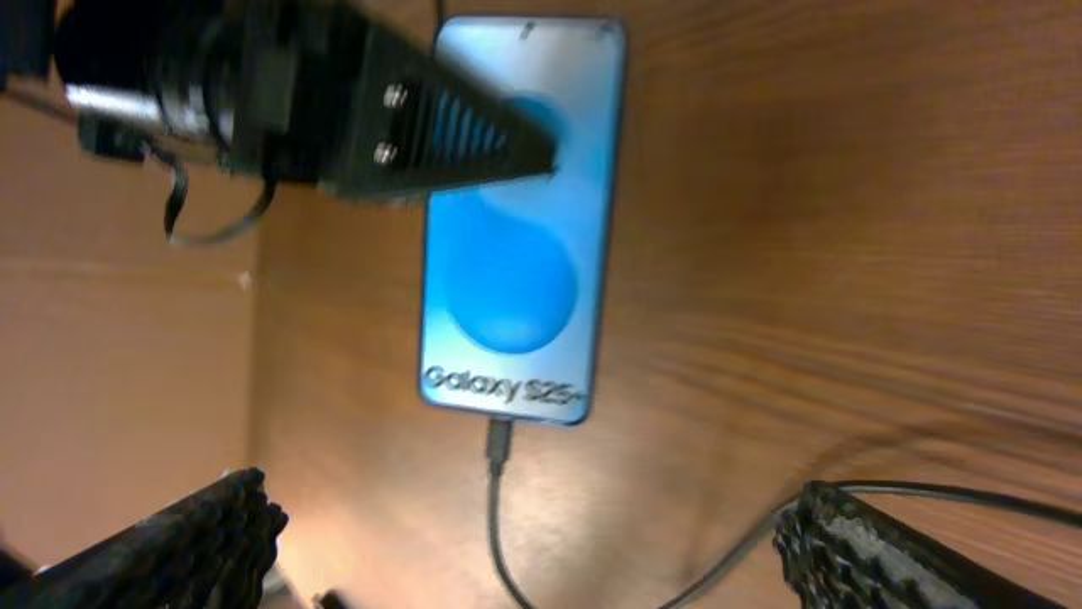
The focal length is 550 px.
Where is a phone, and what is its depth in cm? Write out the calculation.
Pixel: (516, 234)
Edges: (428, 213), (608, 223)
Size in the image = √((608 − 428)² + (223 − 213)²) = 180 px
Actual size ≈ 7.4 cm
Distance = focal length × actual size / size in the image = 550 × 7.4 / 180 = 22.6 cm
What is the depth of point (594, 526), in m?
0.317
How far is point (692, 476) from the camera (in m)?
0.271
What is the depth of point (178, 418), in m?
0.803
